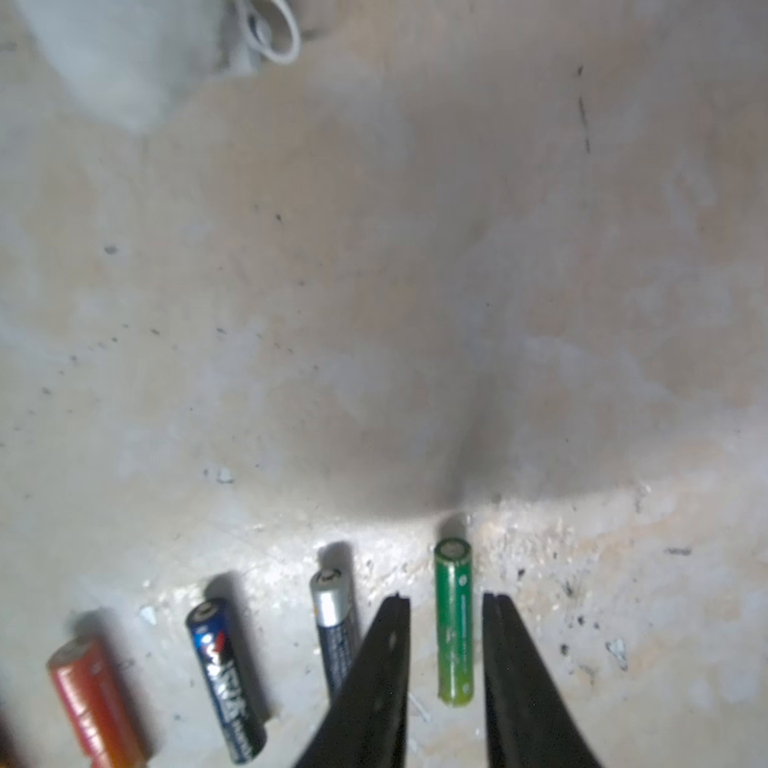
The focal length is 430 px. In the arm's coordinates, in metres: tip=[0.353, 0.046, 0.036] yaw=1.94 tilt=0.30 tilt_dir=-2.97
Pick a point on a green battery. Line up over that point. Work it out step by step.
Green battery: pixel (452, 632)
Going straight down, the gripper lands at: (441, 581)
Offset right in the image ≈ 0.003 m
Offset up in the image ≈ -0.014 m
Image right, in the arm's axes = (cos(yaw), sin(yaw)) = (cos(1.94), sin(1.94)) = (-0.361, 0.933)
Image up, in the arm's axes = (-sin(yaw), cos(yaw)) = (-0.933, -0.361)
Move = offset right × image right + offset up × image up = 0.003 × (-0.361, 0.933) + (-0.014) × (-0.933, -0.361) = (0.012, 0.008) m
Goal = tip + move = (0.353, 0.046) + (0.012, 0.008) = (0.365, 0.054) m
Length of the move = √(0.012² + 0.008²) = 0.014 m
Already lined up (within 0.02 m)? 0.014 < 0.02, so yes
